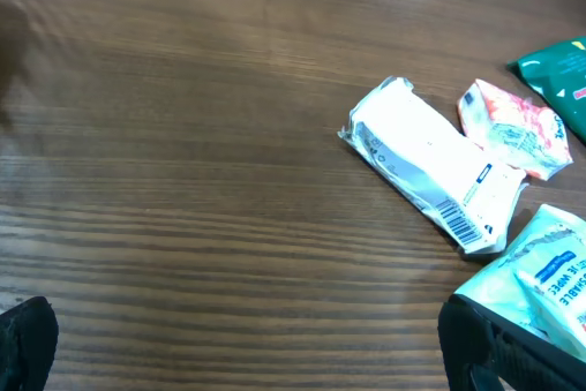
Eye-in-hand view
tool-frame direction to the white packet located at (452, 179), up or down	Down
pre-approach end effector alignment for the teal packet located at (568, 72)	Right: 28.9 cm, up: 1.5 cm
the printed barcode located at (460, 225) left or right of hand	Right
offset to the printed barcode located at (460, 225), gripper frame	Right: 13.1 cm, down: 5.3 cm, forward: 12.6 cm
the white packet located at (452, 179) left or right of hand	Right
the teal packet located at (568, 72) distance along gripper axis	27.8 cm
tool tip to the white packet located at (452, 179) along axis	14.3 cm
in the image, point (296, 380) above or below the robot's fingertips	Below
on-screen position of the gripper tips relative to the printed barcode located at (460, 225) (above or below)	Below
